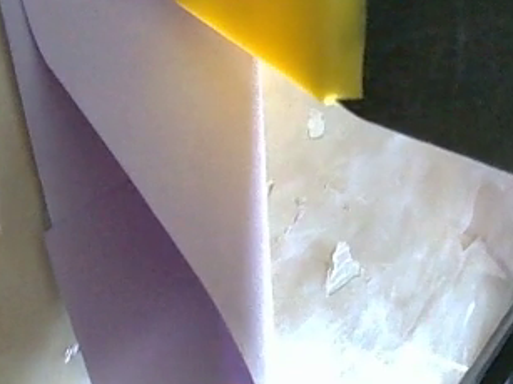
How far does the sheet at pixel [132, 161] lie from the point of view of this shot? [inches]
4.1 inches.

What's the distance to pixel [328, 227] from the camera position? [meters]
0.162 meters.

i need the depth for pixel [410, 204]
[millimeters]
199 millimeters.

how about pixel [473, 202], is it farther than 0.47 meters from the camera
No.

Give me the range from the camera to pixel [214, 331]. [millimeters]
124 millimeters.

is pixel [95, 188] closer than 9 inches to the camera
Yes.

